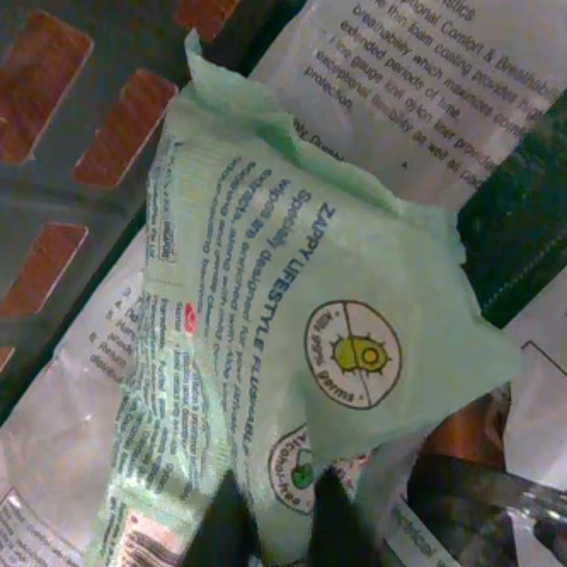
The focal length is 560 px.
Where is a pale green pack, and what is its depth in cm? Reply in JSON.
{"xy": [317, 341], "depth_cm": 8.1}
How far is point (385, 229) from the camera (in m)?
0.083
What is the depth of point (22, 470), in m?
0.143
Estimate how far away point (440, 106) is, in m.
0.100
